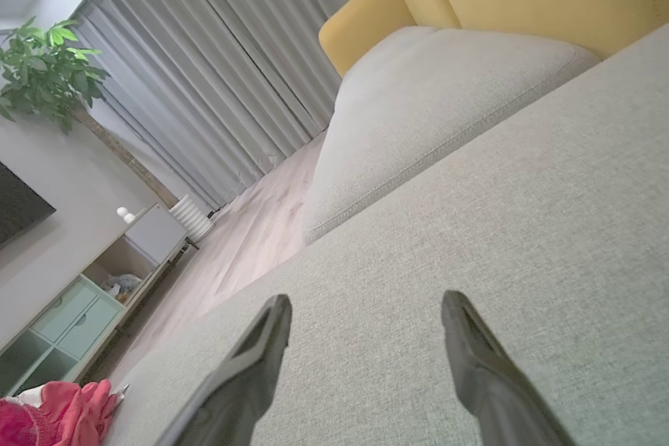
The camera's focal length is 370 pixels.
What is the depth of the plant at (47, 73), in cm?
272.6
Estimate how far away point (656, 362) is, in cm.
14.6
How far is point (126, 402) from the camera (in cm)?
48.2
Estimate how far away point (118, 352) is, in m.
2.341
